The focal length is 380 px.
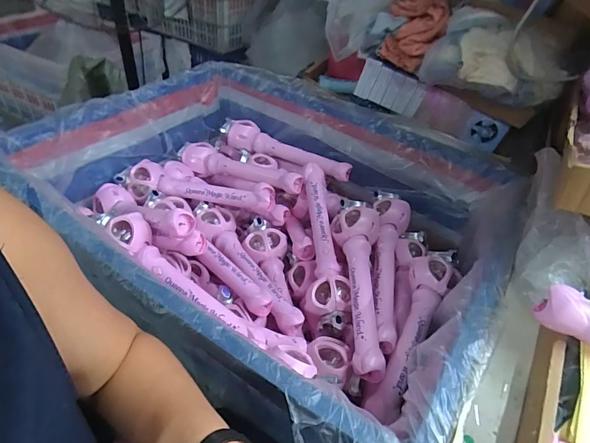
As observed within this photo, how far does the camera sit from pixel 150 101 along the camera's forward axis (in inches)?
32.82

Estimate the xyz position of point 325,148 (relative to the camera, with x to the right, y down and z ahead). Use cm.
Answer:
(7.0, -17.3, 90.9)

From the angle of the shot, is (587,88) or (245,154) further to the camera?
(245,154)

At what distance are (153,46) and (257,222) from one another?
147.4 centimetres

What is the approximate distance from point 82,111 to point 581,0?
96.5 centimetres

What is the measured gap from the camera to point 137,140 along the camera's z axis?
838 mm

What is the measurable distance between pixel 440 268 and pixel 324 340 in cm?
25.5

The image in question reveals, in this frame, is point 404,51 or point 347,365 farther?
point 404,51

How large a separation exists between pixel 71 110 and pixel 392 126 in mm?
641

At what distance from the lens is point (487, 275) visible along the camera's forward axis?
50.5 cm

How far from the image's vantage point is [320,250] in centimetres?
74.8

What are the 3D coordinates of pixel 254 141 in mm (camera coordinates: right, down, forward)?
(-103, -199, 952)

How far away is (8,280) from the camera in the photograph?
0.190 meters

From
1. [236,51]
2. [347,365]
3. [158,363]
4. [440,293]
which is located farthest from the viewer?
[236,51]

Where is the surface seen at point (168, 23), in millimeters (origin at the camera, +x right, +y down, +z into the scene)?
(-594, -925, 1767)

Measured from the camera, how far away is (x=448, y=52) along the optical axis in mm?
726

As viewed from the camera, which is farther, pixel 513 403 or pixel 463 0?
pixel 463 0

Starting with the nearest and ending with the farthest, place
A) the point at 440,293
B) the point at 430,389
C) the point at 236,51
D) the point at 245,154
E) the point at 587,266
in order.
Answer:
1. the point at 430,389
2. the point at 587,266
3. the point at 440,293
4. the point at 245,154
5. the point at 236,51

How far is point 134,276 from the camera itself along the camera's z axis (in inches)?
18.09

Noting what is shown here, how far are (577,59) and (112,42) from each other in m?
1.699

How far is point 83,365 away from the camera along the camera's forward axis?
0.282 metres

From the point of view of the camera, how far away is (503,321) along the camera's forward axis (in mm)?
466

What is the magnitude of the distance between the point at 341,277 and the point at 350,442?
0.373 m
